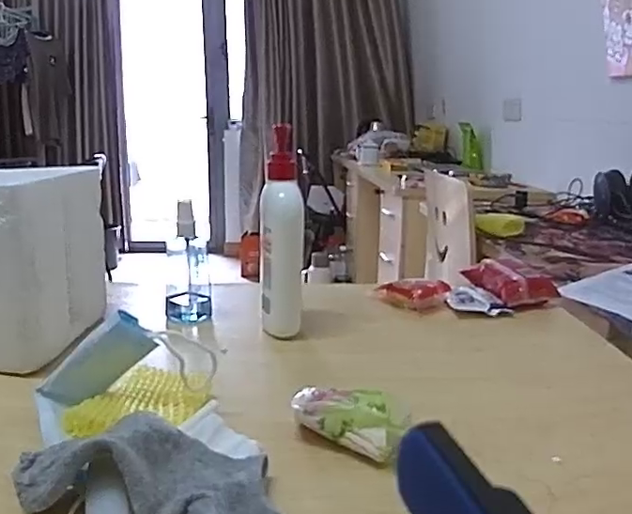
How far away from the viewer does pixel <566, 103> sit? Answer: 1.72m
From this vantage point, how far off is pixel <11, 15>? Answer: 2.82m
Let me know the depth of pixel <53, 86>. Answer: 3.39m
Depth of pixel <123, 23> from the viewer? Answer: 3.67m
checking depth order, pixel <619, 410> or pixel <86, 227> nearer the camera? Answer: pixel <619, 410>
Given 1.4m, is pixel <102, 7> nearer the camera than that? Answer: no
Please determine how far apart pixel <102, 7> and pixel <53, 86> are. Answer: 0.67m
